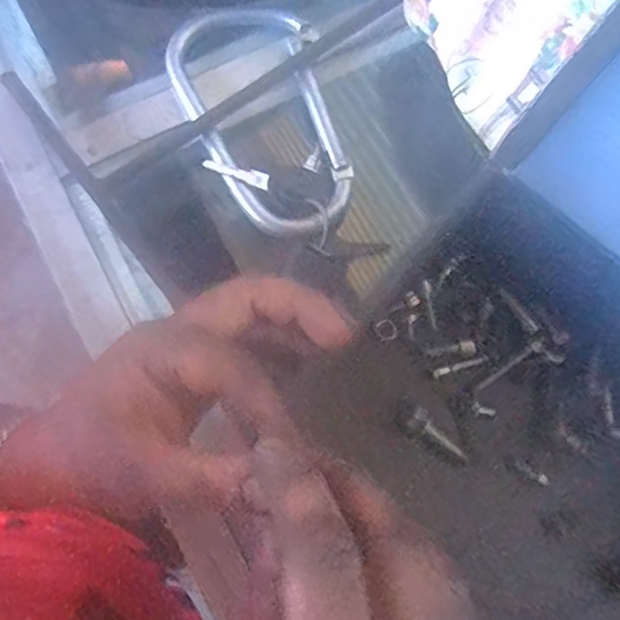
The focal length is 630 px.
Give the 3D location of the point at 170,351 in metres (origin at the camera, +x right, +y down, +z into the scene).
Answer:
(-0.055, 0.016, 0.248)

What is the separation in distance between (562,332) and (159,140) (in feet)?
0.821

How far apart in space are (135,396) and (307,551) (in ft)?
0.329

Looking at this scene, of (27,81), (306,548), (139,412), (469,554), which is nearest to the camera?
(306,548)

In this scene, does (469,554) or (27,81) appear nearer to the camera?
(469,554)

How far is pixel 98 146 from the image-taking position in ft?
1.195

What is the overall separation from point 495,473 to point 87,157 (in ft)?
0.937

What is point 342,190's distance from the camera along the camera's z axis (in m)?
0.352

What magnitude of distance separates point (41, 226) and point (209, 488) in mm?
202

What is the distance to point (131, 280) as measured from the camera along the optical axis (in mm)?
350

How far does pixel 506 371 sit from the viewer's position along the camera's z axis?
1.128 ft

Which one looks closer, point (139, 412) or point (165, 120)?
point (139, 412)

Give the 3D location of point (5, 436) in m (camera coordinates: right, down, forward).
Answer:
(-0.136, 0.056, 0.278)

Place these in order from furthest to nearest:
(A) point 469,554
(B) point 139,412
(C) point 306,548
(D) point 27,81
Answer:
(D) point 27,81, (A) point 469,554, (B) point 139,412, (C) point 306,548

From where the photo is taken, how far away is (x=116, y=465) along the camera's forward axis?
24.3 cm

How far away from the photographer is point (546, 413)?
0.341 m

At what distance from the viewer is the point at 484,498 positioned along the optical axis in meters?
0.334

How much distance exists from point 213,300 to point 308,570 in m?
0.122

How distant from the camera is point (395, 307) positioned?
342mm

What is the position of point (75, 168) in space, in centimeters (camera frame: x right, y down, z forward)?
(-13.7, -8.2, 35.9)

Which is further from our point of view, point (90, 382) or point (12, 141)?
point (12, 141)

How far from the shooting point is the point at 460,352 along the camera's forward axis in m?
0.338

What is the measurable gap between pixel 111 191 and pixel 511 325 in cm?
23.6
